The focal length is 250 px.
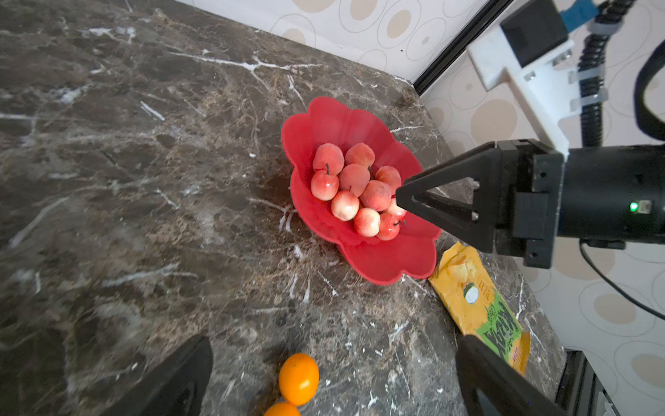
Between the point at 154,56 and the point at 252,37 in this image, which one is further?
the point at 252,37

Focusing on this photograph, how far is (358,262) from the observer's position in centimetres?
27.4

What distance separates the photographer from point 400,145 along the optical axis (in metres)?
0.404

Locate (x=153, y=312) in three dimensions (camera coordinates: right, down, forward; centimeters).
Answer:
(-13.5, 7.3, 19.0)

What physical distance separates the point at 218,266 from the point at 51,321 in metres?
0.104

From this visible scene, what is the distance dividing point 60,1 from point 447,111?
76.7 centimetres

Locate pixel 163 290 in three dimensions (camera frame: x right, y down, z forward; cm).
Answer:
(-13.4, 6.1, 19.9)

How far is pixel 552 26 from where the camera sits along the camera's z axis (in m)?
0.146

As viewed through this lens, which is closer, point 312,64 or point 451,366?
point 451,366

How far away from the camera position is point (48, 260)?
0.563 feet

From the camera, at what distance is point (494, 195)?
16.9 cm

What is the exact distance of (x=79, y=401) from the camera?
0.502 ft

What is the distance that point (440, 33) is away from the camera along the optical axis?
62.4cm

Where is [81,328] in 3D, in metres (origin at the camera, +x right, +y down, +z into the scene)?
(-0.166, 0.074, 0.166)

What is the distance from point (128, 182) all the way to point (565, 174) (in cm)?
32.8

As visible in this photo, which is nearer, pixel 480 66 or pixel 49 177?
pixel 480 66

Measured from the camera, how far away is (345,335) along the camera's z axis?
0.876 feet

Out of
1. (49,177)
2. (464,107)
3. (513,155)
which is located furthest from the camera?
(464,107)

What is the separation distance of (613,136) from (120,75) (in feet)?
2.628

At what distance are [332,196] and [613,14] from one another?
24.9 cm

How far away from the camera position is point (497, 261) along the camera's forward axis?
0.525 m

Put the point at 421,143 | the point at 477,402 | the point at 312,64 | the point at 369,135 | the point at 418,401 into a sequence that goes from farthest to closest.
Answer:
the point at 421,143 > the point at 312,64 > the point at 369,135 > the point at 418,401 > the point at 477,402

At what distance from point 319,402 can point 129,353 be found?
0.507 feet
